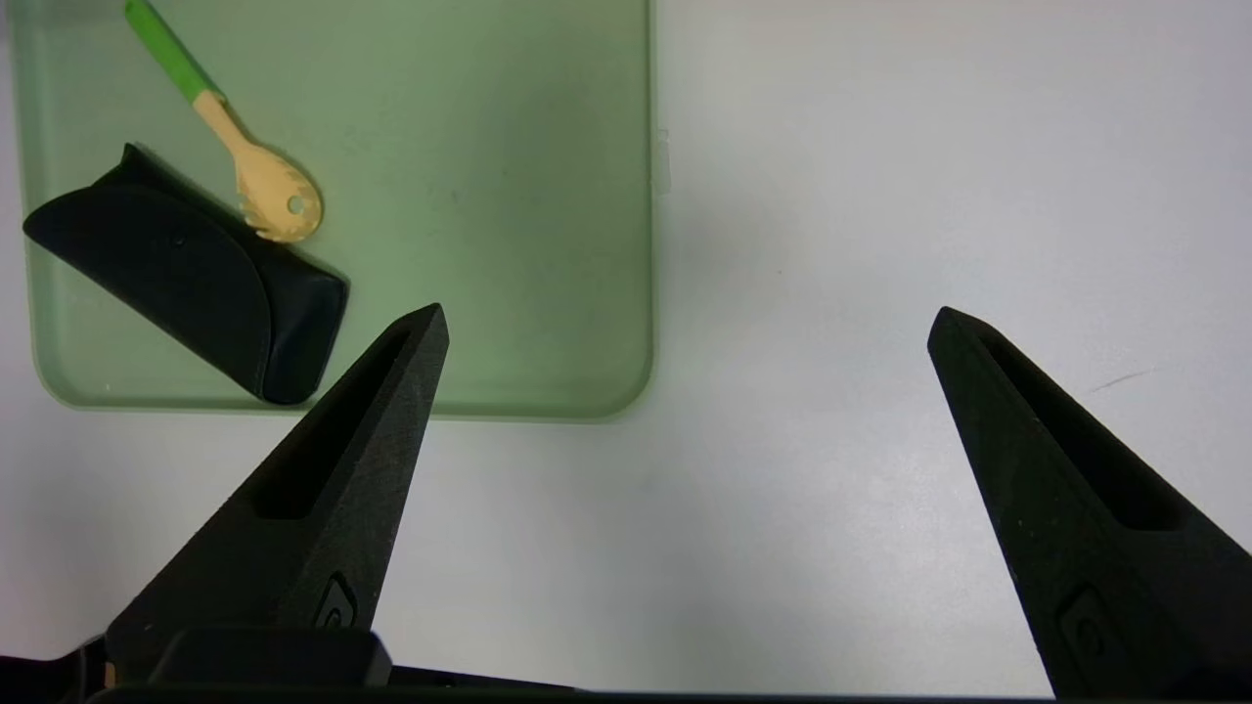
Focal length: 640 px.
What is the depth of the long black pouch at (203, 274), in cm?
34.2
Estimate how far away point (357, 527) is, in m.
0.09
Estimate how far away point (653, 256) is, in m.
0.31
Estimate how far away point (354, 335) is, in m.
0.34
